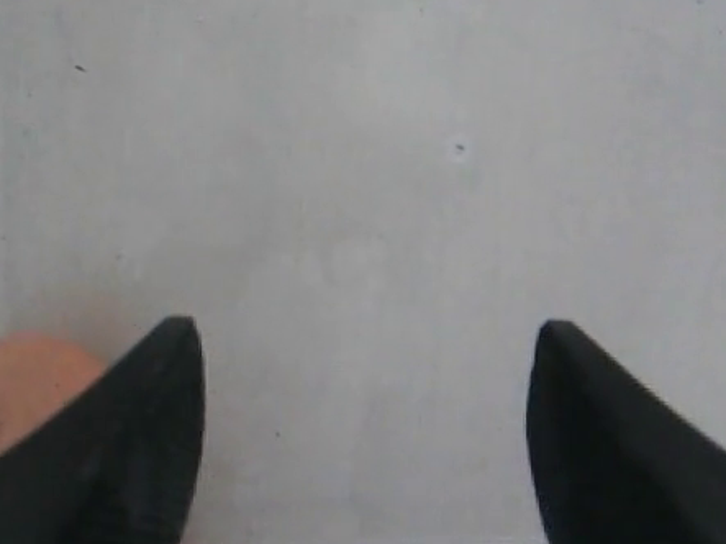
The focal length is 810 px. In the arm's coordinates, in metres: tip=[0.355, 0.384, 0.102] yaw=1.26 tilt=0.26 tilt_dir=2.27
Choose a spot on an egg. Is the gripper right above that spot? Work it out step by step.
Egg: at (13, 384)
Spot straight below the gripper: (318, 230)
Gap right in the image ≈ -0.070 m
Gap up in the image ≈ -0.028 m
Image right, in the arm's axes = (cos(yaw), sin(yaw)) = (cos(1.26), sin(1.26)) = (0.306, 0.952)
Image up, in the arm's axes = (-sin(yaw), cos(yaw)) = (-0.952, 0.306)
Move = gap right × image right + gap up × image up = -0.070 × (0.306, 0.952) + (-0.028) × (-0.952, 0.306) = (0.005, -0.075) m
New position = tip + move = (0.355, 0.384) + (0.005, -0.075) = (0.360, 0.309) m
Distance to move = √(0.005² + (-0.075)²) = 0.075 m
Lined up (within 0.02 m)? 0.075 ≥ 0.02, so no
